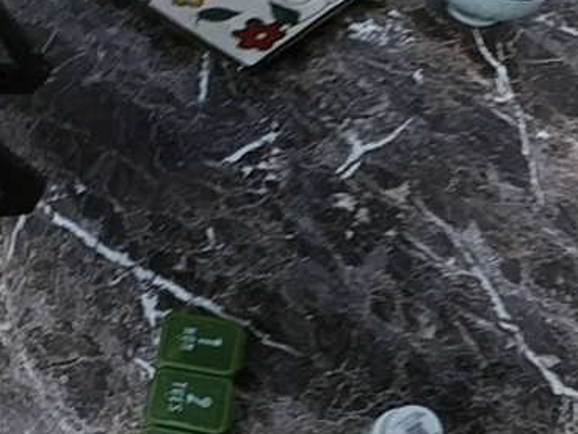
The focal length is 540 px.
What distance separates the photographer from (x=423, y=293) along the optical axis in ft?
0.98

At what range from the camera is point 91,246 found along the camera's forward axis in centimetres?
30.9

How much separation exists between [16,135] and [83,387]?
7.48 inches

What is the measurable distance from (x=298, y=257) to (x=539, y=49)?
279 millimetres

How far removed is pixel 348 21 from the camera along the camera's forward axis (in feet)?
1.34

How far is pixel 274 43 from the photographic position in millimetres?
369

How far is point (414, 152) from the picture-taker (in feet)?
1.13

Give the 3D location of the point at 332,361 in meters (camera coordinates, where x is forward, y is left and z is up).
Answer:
(0.279, -0.023, -0.077)

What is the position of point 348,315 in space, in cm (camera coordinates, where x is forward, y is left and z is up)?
(29.1, -3.3, -5.4)

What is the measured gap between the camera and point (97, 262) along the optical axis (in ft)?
1.00

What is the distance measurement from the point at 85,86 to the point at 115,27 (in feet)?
0.22

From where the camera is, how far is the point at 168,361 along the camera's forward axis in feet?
0.83

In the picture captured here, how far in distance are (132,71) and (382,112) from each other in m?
0.18

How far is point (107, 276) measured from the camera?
0.985 feet

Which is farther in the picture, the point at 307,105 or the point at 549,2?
the point at 549,2

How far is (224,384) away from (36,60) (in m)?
0.18

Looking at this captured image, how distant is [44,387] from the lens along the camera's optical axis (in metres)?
0.27

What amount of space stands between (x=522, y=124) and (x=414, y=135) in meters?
0.09

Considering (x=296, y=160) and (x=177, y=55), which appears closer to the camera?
(x=296, y=160)

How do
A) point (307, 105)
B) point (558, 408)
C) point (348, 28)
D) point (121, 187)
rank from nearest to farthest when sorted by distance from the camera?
point (558, 408) → point (121, 187) → point (307, 105) → point (348, 28)

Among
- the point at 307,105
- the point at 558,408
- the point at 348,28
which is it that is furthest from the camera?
the point at 348,28

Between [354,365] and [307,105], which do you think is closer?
[354,365]

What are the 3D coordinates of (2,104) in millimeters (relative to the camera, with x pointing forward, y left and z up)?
(365, 219, 86)
